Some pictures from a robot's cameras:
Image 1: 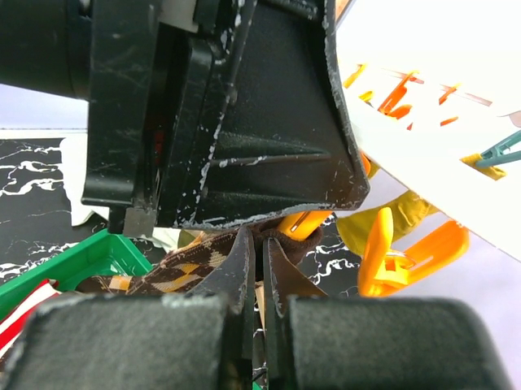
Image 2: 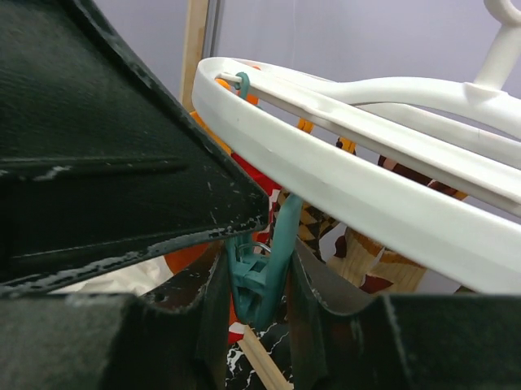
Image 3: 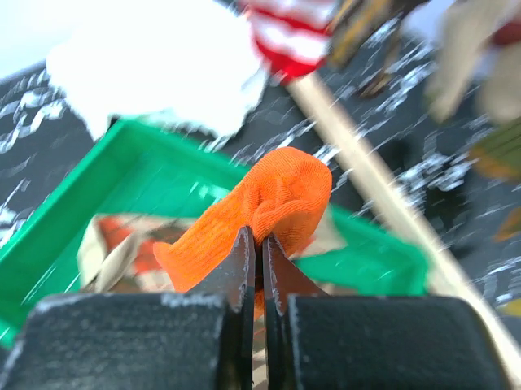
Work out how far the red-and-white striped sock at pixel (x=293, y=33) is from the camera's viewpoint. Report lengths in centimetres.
23.3
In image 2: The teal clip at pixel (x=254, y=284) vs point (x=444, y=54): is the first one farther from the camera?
no
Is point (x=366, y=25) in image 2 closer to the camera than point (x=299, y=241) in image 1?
no
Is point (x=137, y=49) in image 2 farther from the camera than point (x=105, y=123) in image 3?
yes
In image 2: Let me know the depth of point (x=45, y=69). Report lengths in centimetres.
6.5
